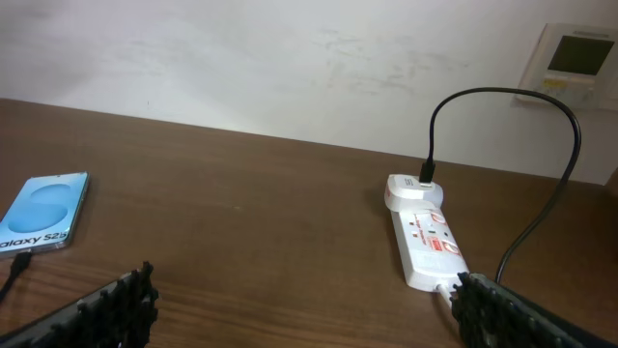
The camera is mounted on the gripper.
The phone seen at (37, 225) within 20 centimeters of the fingers' ends?
A) No
B) Yes
A)

